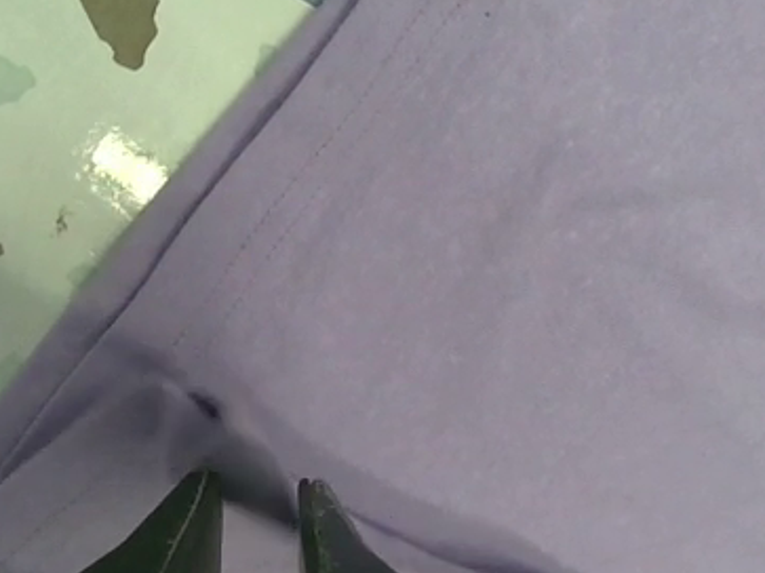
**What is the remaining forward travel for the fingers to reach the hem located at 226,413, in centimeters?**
3.7

